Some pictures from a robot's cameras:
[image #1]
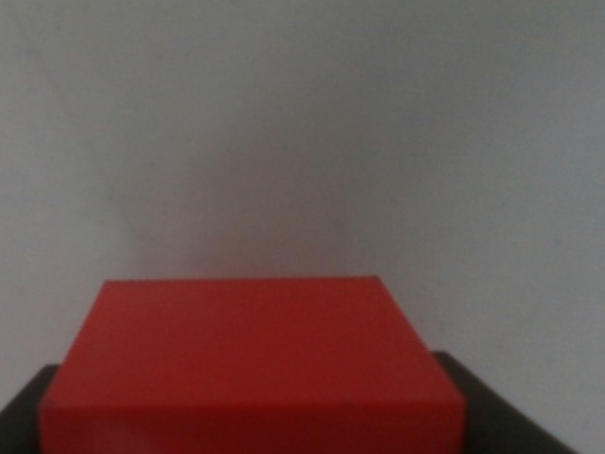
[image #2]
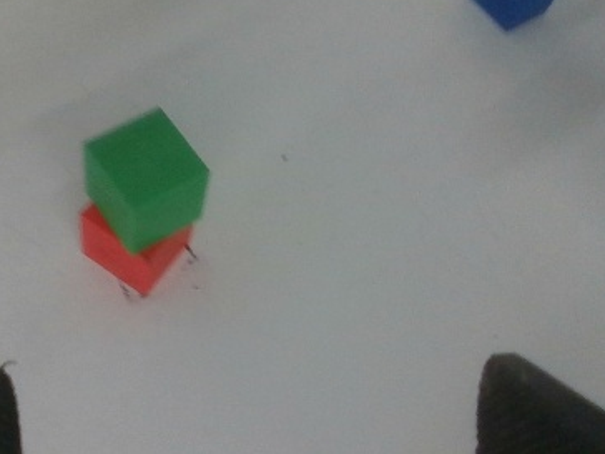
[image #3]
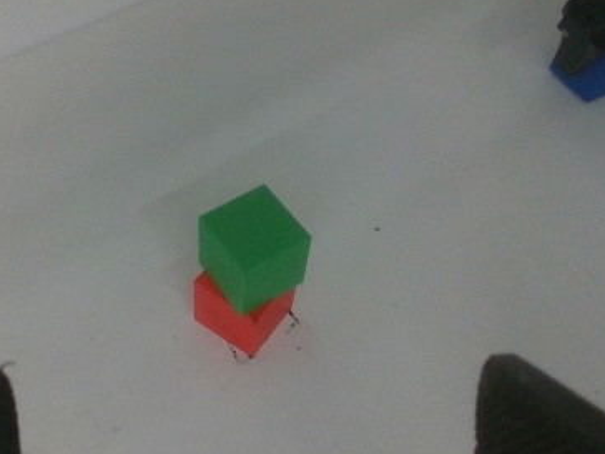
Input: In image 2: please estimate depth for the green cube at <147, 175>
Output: 15.7 inches
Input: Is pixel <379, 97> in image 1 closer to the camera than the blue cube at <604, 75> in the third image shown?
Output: yes
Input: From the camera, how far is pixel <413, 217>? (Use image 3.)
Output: 24.0 inches
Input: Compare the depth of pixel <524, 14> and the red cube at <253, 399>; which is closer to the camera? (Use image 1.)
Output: the red cube at <253, 399>
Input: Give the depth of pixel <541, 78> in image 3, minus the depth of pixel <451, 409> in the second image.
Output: 9.2 inches
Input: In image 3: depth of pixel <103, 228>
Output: 22.9 inches
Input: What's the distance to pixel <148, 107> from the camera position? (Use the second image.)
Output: 22.0 inches
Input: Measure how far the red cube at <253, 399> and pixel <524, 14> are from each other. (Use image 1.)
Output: 4.4 inches
